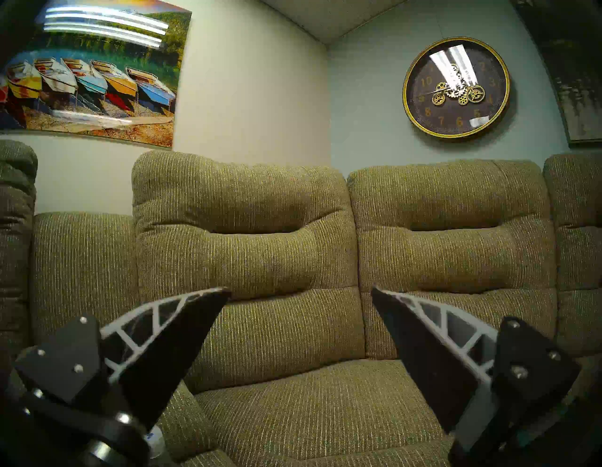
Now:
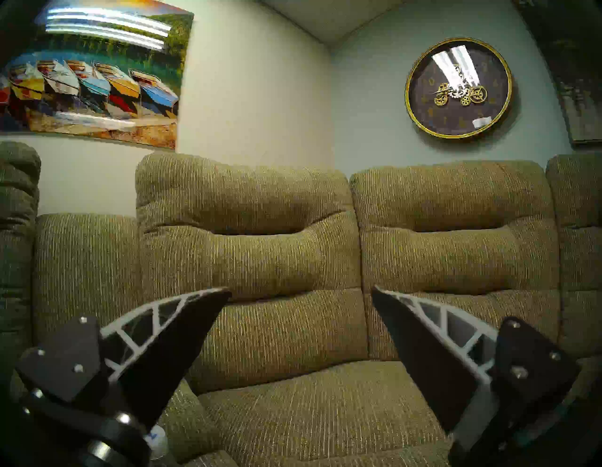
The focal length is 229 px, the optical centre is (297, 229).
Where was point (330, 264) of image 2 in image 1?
[327, 263]
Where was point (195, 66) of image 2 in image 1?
[193, 64]
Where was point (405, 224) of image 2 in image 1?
[402, 223]
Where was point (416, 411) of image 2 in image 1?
[412, 410]
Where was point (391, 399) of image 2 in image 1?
[388, 398]
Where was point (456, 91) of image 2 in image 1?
[454, 91]
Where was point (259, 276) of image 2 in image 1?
[257, 275]
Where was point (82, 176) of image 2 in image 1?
[79, 174]
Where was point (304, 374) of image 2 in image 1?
[301, 373]
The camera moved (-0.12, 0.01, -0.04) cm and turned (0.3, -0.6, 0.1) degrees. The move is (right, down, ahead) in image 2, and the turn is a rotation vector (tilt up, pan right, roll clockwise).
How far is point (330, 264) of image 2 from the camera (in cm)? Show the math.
Same point in image 1: (327, 263)
Lens distortion: small
Without the rotation = (327, 263) rotated by (-0.3, 0.6, -0.1) degrees = (330, 264)
Parallax in x = 330 − 330 = 0 px, too small to triangulate
Depth by eye ≈ 68.5 cm
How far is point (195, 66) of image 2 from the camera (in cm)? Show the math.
Same point in image 1: (193, 64)
Lens distortion: too large to triangulate
Depth by eye ≈ 104.7 cm
